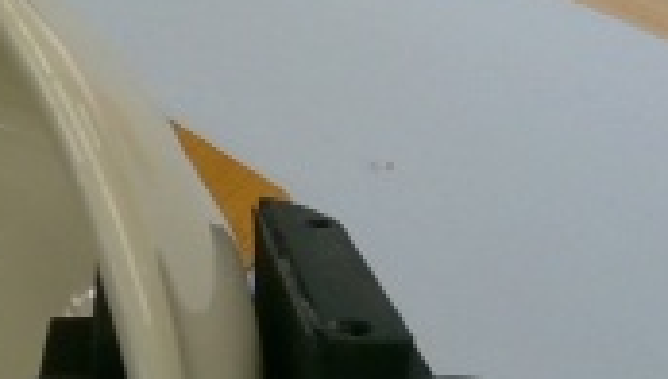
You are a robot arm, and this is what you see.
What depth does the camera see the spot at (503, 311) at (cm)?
Around 27.8cm.
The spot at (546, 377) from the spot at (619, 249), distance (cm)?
Around 6.4cm.
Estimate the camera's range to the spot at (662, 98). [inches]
Roughly 14.5in from the viewpoint.
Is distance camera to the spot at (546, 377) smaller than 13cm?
no
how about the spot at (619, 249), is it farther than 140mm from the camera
yes
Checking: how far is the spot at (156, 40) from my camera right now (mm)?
The camera is 340mm from the spot at (156, 40).
